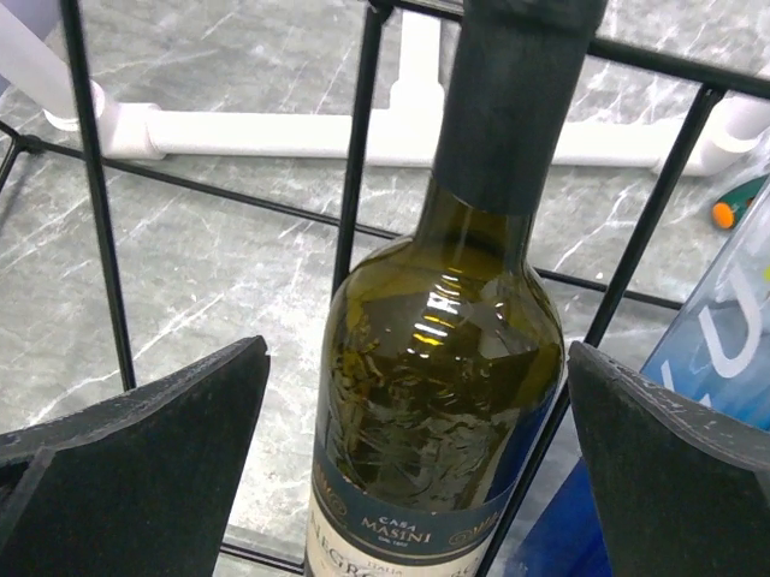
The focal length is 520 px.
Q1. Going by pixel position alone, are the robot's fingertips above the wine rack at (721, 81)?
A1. No.

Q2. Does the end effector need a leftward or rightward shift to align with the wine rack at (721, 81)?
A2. Should be right.

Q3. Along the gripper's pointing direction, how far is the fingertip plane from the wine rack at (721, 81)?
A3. 3.4 cm from the fingertips.

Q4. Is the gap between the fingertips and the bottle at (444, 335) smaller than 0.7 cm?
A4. No

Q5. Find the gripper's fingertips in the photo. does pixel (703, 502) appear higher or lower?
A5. In the photo, pixel (703, 502) appears lower than the gripper's fingertips.

